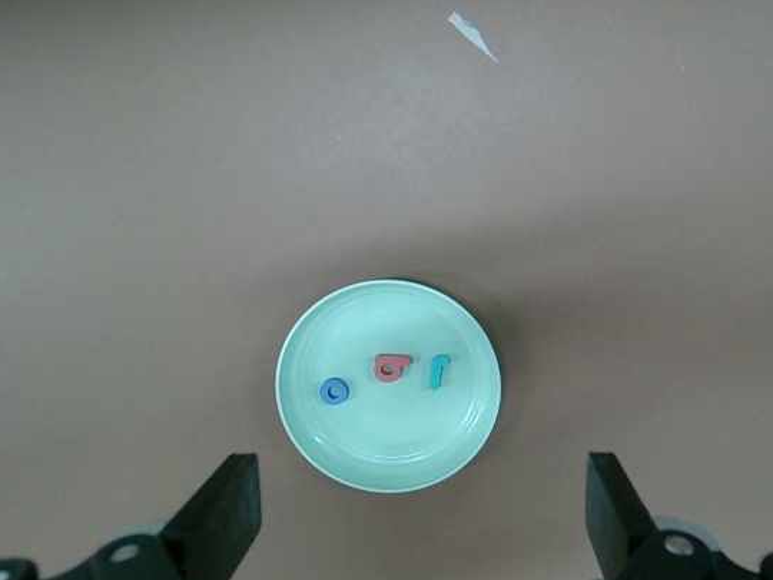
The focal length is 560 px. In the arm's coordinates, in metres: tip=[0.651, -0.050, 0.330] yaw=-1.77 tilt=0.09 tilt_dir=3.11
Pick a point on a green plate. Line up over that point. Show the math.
Green plate: at (400, 436)
Where the gripper would land: (442, 257)
Offset right in the image ≈ -0.043 m
Offset up in the image ≈ -0.169 m
Image right, in the arm's axes = (cos(yaw), sin(yaw)) = (cos(-1.77), sin(-1.77)) = (-0.198, -0.980)
Image up, in the arm's axes = (-sin(yaw), cos(yaw)) = (0.980, -0.198)
Move = offset right · image right + offset up · image up = -0.043 · (-0.198, -0.980) + (-0.169) · (0.980, -0.198) = (-0.157, 0.076) m
New position = tip + move = (0.651, -0.050) + (-0.157, 0.076) = (0.494, 0.026) m
Distance to move = √((-0.157)² + 0.076²) = 0.174 m
Lined up already (within 0.02 m)? 0.174 ≥ 0.02, so no
